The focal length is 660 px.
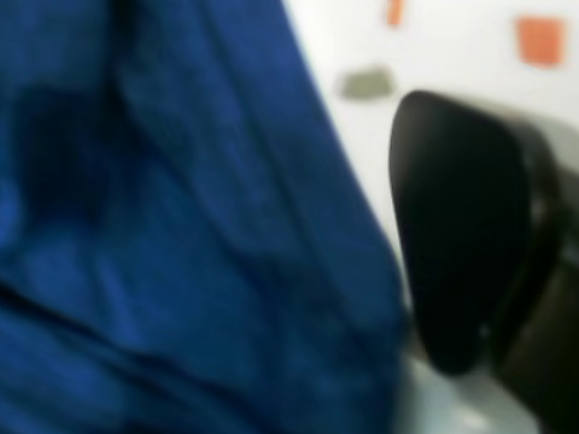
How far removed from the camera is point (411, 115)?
111 millimetres

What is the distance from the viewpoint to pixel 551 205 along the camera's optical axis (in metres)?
0.072

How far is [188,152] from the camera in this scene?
0.132m

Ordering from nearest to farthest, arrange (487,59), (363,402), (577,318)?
(577,318) < (487,59) < (363,402)

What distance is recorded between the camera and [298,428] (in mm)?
146

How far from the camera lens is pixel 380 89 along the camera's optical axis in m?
0.119

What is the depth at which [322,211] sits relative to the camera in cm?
12.8

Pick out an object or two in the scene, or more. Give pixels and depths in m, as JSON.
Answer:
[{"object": "t-shirt", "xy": [106, 177], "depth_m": 0.141}]

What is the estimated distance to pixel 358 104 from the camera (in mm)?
121

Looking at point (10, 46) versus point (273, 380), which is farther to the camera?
point (273, 380)

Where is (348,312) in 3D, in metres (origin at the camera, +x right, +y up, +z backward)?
(0.010, -0.018, -0.132)

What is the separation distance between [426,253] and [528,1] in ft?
0.143

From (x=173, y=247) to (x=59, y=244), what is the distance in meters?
0.028

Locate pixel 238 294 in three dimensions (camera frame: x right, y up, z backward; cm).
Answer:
(-1.1, -1.6, -14.2)

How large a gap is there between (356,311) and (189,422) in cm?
5.1

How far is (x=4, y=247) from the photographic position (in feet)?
0.473

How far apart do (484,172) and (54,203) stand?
9.7 centimetres

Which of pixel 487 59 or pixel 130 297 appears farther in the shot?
pixel 130 297
